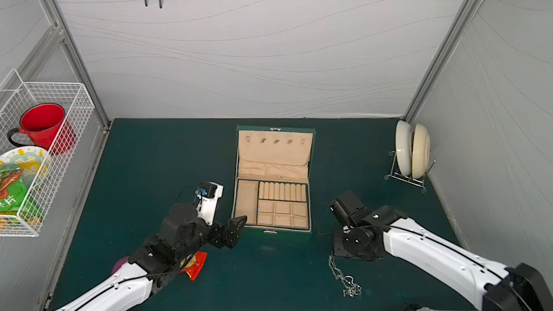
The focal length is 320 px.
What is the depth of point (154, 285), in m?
0.59
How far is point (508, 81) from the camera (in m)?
0.81
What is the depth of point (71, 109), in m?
0.71
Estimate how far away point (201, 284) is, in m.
0.86
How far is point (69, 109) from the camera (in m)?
0.71
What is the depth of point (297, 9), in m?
0.93
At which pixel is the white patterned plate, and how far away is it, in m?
(33, 161), 0.685 m
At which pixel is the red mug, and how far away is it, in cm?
(43, 125), 67.1 cm
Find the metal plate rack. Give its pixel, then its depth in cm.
(394, 174), 104.0 cm
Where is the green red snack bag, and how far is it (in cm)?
(0, 190), 55.0 cm
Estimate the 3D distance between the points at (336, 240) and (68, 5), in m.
0.97
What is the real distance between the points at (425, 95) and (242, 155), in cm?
71.0
